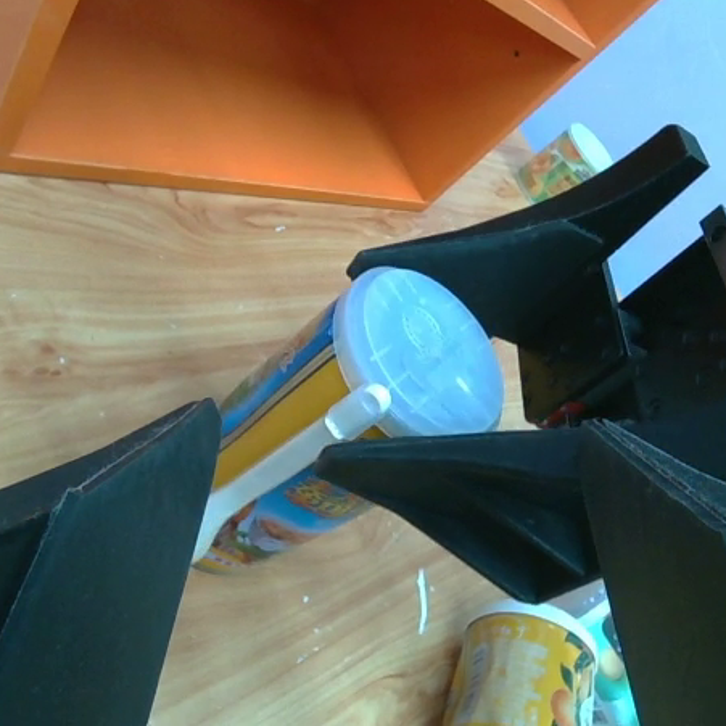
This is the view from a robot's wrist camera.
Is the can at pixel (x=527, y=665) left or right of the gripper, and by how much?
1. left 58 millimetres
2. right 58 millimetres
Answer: 2
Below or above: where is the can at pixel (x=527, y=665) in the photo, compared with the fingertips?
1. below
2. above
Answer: 1
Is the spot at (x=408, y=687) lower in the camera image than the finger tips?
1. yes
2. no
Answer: 1
